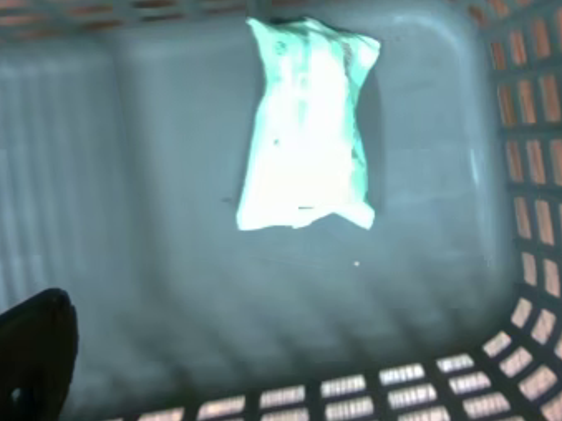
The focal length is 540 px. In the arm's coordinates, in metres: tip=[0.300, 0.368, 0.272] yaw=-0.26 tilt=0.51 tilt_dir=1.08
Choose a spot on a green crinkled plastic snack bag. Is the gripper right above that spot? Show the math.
Green crinkled plastic snack bag: at (309, 173)
Where the gripper would land: (276, 201)
Error right in the picture: about 0.018 m
Error up in the picture: about 0.017 m
Picture right, in the arm's axes = (cos(yaw), sin(yaw)) = (cos(-0.26), sin(-0.26)) = (0.966, -0.257)
Picture up, in the arm's axes = (-sin(yaw), cos(yaw)) = (0.257, 0.966)
Move = error right * picture right + error up * picture up = 0.018 * (0.966, -0.257) + 0.017 * (0.257, 0.966) = (0.022, 0.012) m
Goal = tip + move = (0.300, 0.368) + (0.022, 0.012) = (0.322, 0.380) m
Length of the move = sqrt(0.022^2 + 0.012^2) = 0.025 m
Lined up (within 0.02 m)? 0.025 >= 0.02, so no
